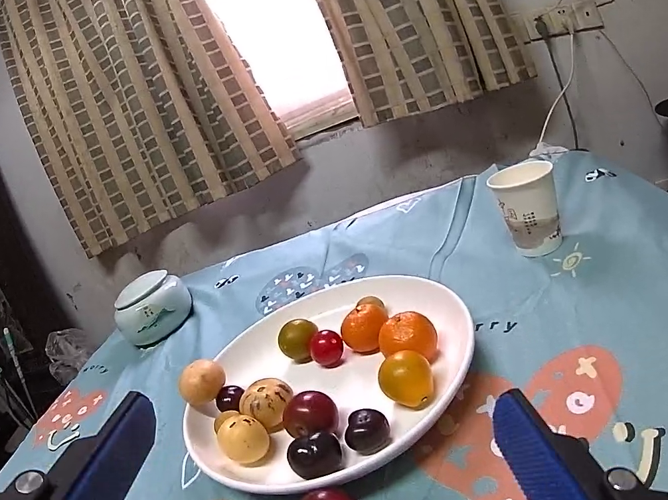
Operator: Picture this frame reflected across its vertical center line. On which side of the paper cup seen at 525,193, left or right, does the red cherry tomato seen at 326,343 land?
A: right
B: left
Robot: A: right
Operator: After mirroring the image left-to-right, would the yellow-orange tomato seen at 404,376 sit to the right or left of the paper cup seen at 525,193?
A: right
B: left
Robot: A: right
